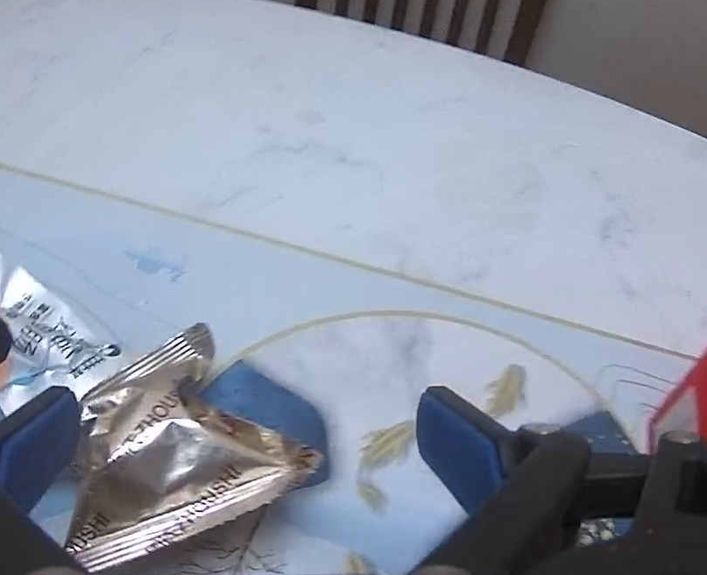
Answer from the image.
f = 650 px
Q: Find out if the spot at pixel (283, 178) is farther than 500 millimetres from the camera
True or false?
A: False
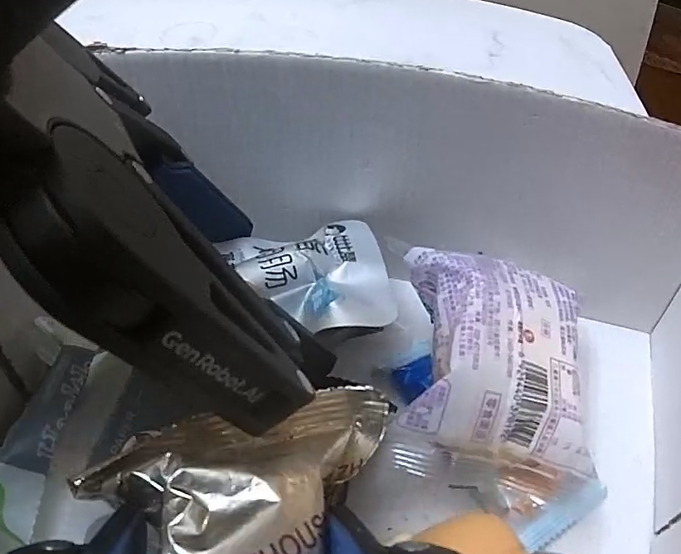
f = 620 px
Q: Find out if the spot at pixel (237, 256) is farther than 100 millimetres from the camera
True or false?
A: True
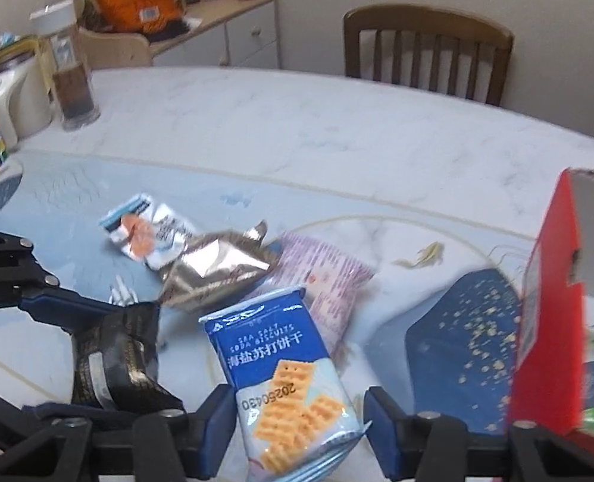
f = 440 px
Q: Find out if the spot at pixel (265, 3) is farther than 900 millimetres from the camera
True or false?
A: True
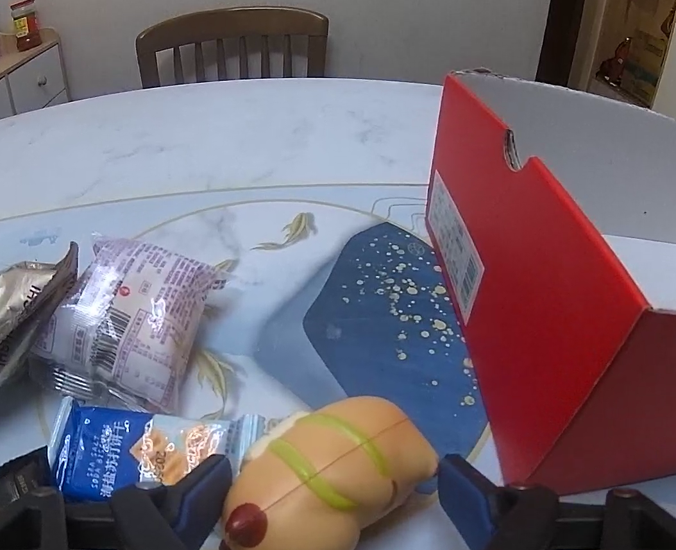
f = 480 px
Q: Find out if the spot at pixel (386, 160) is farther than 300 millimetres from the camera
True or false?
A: True
